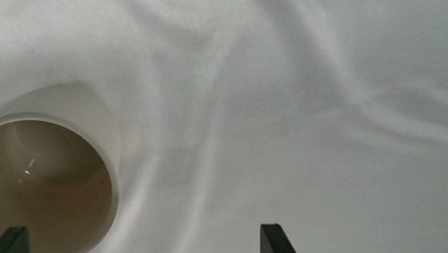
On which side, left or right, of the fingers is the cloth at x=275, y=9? right
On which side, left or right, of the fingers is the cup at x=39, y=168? left
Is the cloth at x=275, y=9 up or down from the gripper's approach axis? up
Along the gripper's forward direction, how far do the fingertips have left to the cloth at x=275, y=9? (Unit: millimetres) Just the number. 136
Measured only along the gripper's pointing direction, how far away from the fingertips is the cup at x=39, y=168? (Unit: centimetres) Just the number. 13.4
